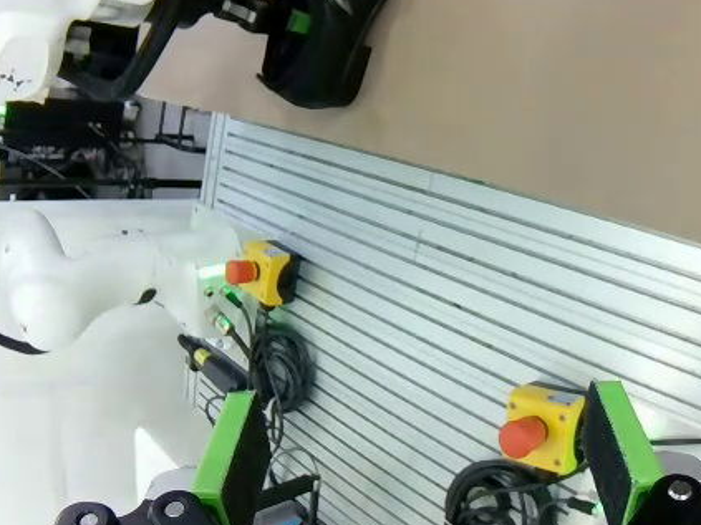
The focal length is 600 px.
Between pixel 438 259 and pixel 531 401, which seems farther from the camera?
pixel 438 259

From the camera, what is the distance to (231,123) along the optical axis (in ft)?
3.38

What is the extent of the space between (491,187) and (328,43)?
246mm

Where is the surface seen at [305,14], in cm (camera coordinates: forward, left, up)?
(55.5, 4.8, 24.1)

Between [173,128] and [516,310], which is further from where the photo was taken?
[173,128]

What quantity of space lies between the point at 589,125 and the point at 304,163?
0.53 meters

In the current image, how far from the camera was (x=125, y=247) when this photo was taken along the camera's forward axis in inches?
34.94

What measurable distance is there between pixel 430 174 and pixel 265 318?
15.30 inches

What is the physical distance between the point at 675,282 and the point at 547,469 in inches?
8.89

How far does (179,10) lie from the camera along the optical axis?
467mm

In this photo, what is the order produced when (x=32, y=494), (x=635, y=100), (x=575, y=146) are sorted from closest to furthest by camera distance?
(x=635, y=100) → (x=575, y=146) → (x=32, y=494)

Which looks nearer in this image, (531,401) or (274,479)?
(531,401)

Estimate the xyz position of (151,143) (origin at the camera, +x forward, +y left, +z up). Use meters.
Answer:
(2.604, 0.908, 0.526)

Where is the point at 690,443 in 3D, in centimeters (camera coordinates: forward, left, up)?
(48.3, -31.1, -17.4)

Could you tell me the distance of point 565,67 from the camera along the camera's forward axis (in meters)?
0.44

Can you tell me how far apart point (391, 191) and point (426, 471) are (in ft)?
1.22

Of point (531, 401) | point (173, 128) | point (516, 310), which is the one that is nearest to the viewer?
point (531, 401)

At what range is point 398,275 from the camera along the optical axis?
77.3cm

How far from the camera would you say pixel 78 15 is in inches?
16.78

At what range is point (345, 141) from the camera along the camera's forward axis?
62.8 cm

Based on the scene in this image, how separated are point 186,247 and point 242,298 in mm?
123

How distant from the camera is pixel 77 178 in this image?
3.01m

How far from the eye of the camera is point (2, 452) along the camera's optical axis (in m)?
1.49
